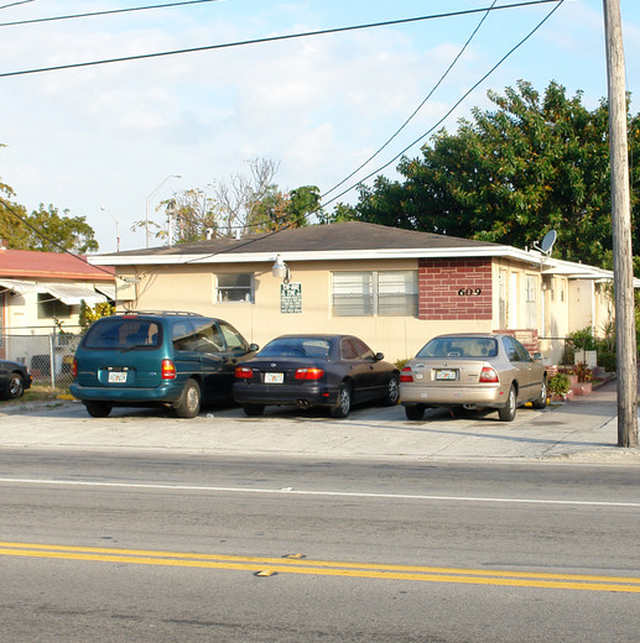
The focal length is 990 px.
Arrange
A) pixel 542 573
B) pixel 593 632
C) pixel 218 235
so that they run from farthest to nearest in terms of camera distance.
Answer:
pixel 218 235
pixel 542 573
pixel 593 632

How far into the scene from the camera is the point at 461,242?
21.2 m

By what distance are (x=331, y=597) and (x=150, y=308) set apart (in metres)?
17.8

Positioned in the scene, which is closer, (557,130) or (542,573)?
(542,573)

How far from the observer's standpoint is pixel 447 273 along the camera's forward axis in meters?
21.1

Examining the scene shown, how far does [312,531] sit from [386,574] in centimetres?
159

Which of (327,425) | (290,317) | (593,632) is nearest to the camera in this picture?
(593,632)

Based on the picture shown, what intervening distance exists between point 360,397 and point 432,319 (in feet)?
12.5

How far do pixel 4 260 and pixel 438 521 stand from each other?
26.8 m

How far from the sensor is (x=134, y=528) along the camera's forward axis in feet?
28.1

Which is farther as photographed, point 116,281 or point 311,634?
point 116,281

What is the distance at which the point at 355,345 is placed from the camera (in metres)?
18.6

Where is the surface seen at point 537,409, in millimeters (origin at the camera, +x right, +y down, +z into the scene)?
(4123, 1675, 18657)

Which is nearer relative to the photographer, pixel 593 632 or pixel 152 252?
pixel 593 632

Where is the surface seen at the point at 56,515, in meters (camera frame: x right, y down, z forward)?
(-2.43, 1.78, 9.23)

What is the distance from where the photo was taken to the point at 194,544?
7.93 metres

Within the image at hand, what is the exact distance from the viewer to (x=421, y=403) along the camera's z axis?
16.8m

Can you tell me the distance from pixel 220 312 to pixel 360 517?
1435 centimetres

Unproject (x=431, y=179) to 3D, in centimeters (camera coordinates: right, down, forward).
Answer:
(469, -597, 4152)

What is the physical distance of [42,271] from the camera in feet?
104

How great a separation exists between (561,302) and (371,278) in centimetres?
1066

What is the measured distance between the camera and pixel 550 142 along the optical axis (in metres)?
37.6

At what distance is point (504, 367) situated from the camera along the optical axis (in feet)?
53.8
